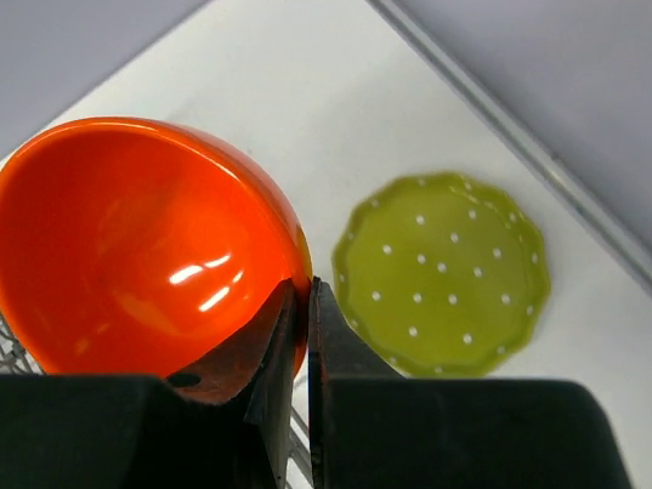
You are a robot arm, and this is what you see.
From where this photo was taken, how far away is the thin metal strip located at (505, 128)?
~0.491 m
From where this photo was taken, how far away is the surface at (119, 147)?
~0.153 m
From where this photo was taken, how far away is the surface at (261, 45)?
~0.553 m
